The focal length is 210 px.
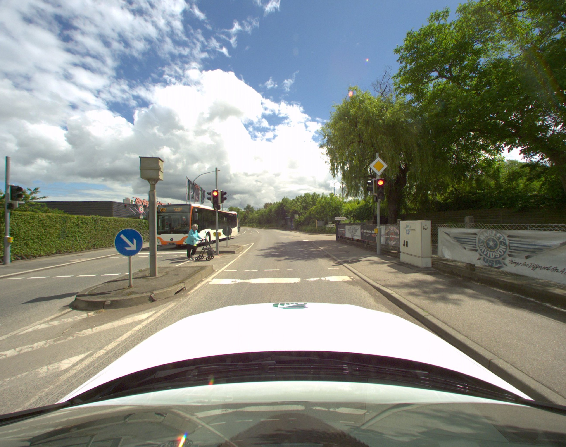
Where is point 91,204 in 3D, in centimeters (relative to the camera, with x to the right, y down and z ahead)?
(-2277, -203, 2469)

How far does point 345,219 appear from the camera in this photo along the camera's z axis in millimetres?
33258

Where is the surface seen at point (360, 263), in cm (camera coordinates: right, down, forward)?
(252, 140, 722)

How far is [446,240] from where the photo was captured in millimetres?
5676

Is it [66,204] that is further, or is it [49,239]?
[66,204]

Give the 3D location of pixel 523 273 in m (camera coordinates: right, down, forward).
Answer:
(4.28, 0.91, 3.82)

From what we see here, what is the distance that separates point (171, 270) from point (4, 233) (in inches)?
323

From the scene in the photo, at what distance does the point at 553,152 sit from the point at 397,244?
10355 millimetres

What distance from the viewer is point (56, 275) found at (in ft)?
22.6

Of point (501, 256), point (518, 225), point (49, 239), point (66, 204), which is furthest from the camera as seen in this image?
point (66, 204)

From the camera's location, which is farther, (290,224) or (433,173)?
(290,224)

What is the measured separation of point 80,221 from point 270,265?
11.7 metres

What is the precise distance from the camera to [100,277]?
633cm

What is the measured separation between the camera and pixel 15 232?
882 centimetres

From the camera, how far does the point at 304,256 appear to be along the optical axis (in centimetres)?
947

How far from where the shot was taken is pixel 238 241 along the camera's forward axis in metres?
19.7

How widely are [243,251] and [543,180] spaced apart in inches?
721

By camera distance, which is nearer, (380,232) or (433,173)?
(380,232)

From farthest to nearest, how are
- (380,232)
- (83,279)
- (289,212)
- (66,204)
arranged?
(289,212) → (66,204) → (380,232) → (83,279)

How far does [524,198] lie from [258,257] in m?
15.2

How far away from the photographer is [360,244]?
12.0 meters

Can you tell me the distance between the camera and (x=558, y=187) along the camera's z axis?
1157 centimetres

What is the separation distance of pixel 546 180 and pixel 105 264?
929 inches
